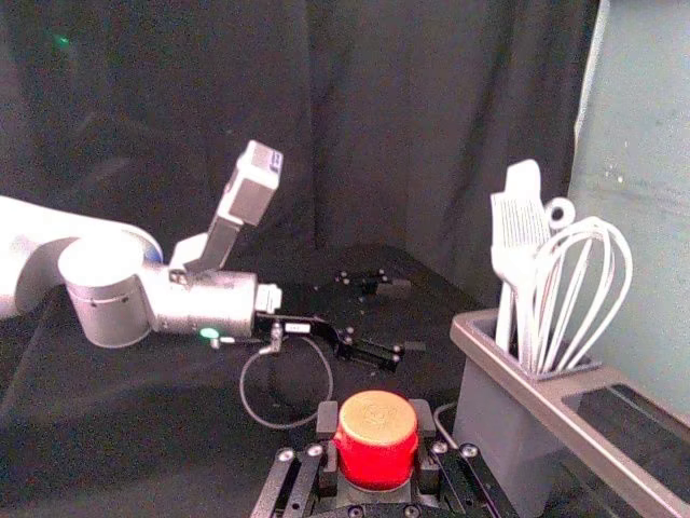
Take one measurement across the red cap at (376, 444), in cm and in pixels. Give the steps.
True size ≈ 2.7 cm
Edges: (376, 391), (376, 489)
Apparent size = 489 − 391 = 98 px
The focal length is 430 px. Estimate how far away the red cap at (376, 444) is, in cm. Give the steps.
Distance from the camera = focal length × true size ÷ apparent size = 430 × 2.7 ÷ 98 = 11.8 cm
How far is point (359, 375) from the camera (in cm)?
47.9
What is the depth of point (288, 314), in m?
0.36
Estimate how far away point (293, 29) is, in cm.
67.5
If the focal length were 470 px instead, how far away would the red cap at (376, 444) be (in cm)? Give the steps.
Distance from the camera = focal length × true size ÷ apparent size = 470 × 2.7 ÷ 98 = 12.9 cm
